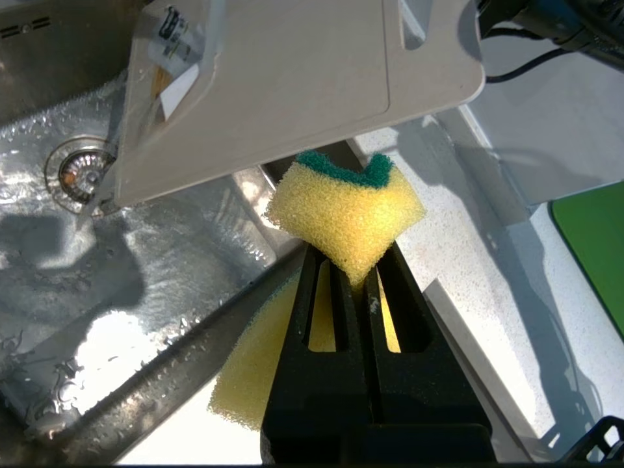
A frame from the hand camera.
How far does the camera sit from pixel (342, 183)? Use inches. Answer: About 4.5 inches.
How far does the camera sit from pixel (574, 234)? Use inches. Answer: About 28.9 inches.
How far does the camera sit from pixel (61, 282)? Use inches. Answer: About 21.4 inches.
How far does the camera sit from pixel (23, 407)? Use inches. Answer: About 19.5 inches.
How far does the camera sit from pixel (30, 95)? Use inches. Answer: About 20.5 inches.
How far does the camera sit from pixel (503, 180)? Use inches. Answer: About 24.3 inches.
